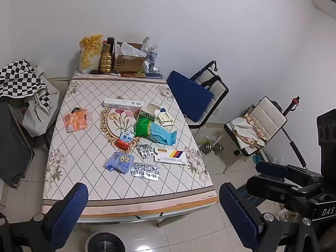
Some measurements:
Give me the depth of the long white box located at (124, 104). [cm] No need to be exact. Format: JSON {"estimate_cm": 79}
Grasp planning: width of the blue wrapper located at (118, 162) (cm)? No need to be exact. Format: JSON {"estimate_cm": 9}
Hey, which is nearer the camera, the orange wrapper located at (76, 121) or the round bin located at (105, 248)? Format: JSON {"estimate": "orange wrapper"}
